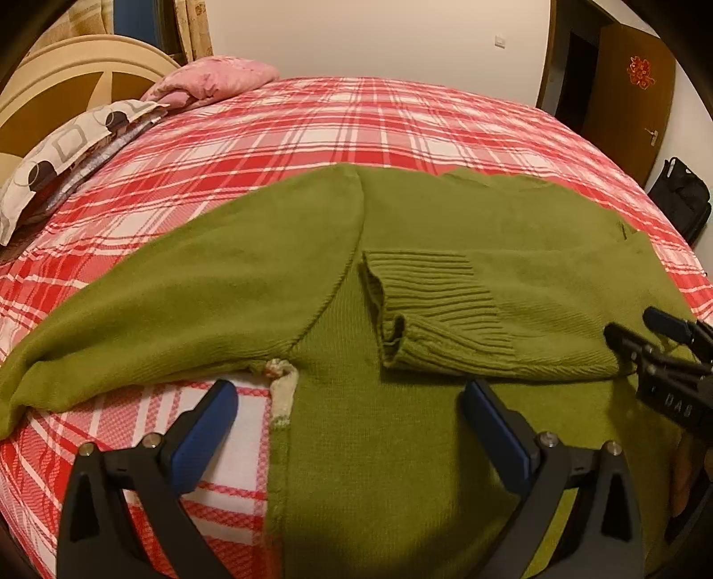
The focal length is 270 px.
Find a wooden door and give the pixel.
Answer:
(624, 98)

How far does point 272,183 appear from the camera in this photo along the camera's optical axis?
224 millimetres

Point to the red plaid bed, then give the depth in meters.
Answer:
[357, 120], 0.343 meters

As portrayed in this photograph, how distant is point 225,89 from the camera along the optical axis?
1.983 ft

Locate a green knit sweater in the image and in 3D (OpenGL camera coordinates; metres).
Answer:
(401, 446), at (0.020, -0.055, -0.092)

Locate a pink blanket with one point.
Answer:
(214, 76)

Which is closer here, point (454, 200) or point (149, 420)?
point (149, 420)

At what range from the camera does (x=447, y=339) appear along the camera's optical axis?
0.112m

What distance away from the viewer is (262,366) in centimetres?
10.8

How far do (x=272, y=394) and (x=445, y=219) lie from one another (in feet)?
0.530

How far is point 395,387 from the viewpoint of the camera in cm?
10.7

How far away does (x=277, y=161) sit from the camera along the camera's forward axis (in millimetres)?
255

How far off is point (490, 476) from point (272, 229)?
181mm

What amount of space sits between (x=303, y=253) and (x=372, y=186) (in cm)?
9.5

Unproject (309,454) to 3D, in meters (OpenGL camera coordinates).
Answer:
(-0.015, -0.056, -0.088)

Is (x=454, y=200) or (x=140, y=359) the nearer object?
(x=140, y=359)

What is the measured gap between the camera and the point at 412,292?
5.06 inches

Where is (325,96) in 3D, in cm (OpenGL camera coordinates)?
(-5.4, 47.3, -49.4)

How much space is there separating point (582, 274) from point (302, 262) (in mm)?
203

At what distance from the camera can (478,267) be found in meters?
0.151

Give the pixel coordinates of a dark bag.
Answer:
(682, 201)

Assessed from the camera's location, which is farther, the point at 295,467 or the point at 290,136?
the point at 290,136
